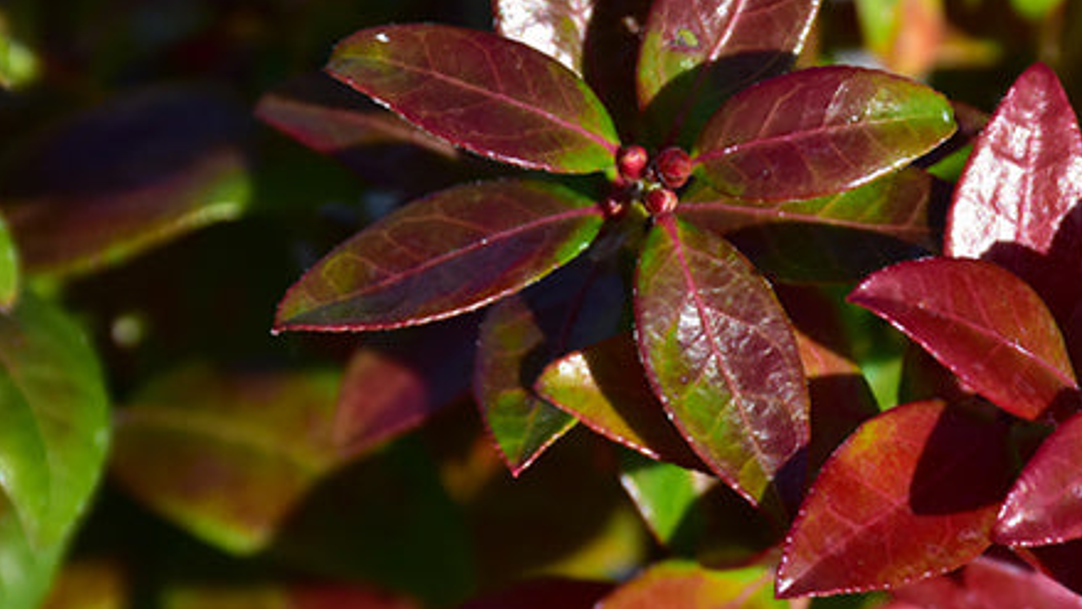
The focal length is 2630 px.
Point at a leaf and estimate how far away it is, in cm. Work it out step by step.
Pixel: (442, 257)
Endpoints: (274, 314), (597, 205)
Size in pixels = sqrt((597 - 274)^2 + (314 - 205)^2) = 341 px
Real size ≈ 4.0 cm
Depth = focal length * real size / size in pixels = 2630 * 4.0 / 341 = 30.9 cm
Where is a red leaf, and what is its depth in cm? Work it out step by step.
Pixel: (481, 94)
Endpoints: (338, 45), (614, 144)
Size in pixels = sqrt((614 - 338)^2 + (144 - 45)^2) = 293 px
Real size ≈ 3.5 cm
Depth = focal length * real size / size in pixels = 2630 * 3.5 / 293 = 31.4 cm
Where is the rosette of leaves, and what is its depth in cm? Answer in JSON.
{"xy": [632, 173], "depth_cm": 32.0}
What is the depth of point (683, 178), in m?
0.32
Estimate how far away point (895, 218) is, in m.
0.32
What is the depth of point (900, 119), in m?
0.31
